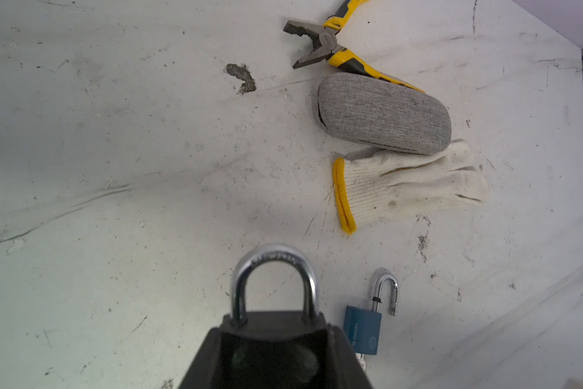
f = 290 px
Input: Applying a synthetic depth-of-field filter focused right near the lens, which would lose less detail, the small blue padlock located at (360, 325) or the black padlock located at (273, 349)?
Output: the black padlock
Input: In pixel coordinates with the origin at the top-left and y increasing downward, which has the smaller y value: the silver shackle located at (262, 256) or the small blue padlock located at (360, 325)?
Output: the silver shackle
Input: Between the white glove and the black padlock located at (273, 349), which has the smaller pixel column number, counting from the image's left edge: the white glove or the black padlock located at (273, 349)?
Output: the black padlock
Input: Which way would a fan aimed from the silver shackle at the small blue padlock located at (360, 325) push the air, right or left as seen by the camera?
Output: right
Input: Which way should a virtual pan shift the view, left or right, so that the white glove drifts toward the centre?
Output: right
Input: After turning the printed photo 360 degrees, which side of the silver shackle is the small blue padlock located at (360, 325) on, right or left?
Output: right
